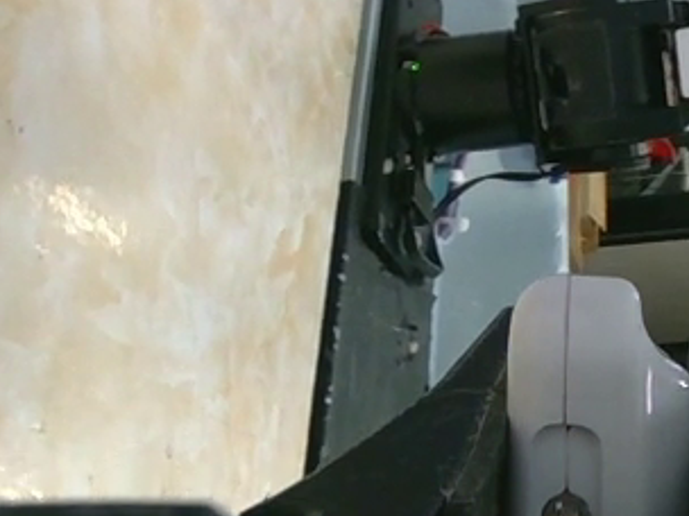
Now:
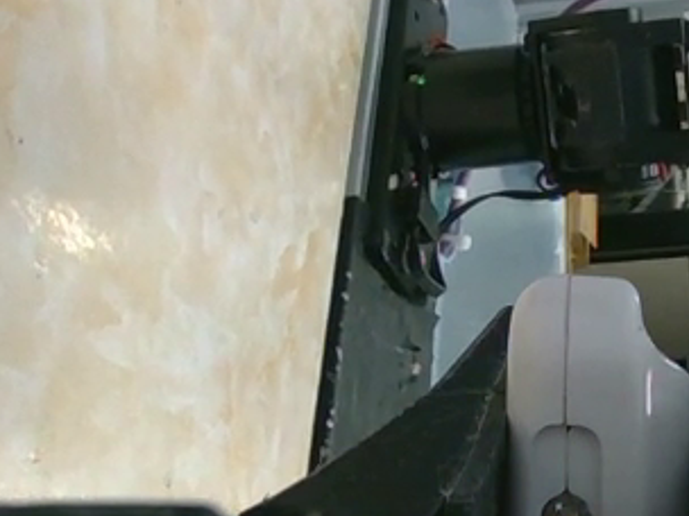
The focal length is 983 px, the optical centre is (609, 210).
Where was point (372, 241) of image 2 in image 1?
[368, 223]
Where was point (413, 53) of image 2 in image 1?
[407, 40]
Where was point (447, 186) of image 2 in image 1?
[444, 169]
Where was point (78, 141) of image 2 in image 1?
[76, 129]
